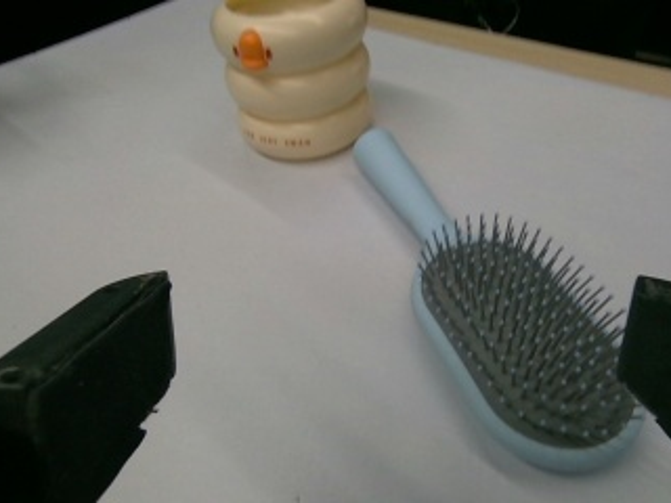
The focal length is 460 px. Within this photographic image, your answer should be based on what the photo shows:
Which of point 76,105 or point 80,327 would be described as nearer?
point 80,327

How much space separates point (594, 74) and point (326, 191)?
297 millimetres

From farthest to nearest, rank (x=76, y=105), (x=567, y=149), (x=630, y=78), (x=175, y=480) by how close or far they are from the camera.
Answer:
1. (x=76, y=105)
2. (x=630, y=78)
3. (x=567, y=149)
4. (x=175, y=480)

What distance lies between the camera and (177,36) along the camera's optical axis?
552 millimetres

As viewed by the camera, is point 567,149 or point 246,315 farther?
point 567,149

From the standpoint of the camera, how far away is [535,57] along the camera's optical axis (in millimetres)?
452

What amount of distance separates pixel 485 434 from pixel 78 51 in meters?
0.616

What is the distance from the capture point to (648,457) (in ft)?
0.550

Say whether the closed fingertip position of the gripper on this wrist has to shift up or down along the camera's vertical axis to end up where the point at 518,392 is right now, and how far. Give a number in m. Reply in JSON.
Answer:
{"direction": "down", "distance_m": 0.048}

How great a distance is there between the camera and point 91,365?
0.208ft

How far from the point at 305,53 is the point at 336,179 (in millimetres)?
83

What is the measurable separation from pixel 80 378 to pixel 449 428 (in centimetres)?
16.0

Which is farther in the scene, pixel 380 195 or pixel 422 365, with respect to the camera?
pixel 380 195

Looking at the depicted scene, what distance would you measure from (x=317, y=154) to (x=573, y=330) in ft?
0.672

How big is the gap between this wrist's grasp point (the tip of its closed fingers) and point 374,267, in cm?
14.2

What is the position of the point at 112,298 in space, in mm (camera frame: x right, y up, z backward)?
(-37, -8, -76)

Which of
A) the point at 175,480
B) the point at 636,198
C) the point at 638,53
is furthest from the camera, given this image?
the point at 638,53

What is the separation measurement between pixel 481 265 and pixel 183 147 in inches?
10.28

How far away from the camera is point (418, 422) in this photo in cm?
19.0

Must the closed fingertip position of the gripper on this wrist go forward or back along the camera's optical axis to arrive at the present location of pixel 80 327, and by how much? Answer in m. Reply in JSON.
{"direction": "back", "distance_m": 0.046}

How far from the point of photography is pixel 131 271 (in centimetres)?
27.8

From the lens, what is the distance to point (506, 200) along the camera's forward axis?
279 millimetres

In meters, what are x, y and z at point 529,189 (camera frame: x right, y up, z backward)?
(0.122, 0.039, -0.282)

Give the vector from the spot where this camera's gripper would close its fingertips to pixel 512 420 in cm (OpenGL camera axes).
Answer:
(5.4, -5.6, -5.5)

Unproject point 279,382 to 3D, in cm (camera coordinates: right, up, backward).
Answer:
(-2.6, -6.1, -21.3)

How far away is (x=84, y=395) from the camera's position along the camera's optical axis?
62mm

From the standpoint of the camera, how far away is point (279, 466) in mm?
186
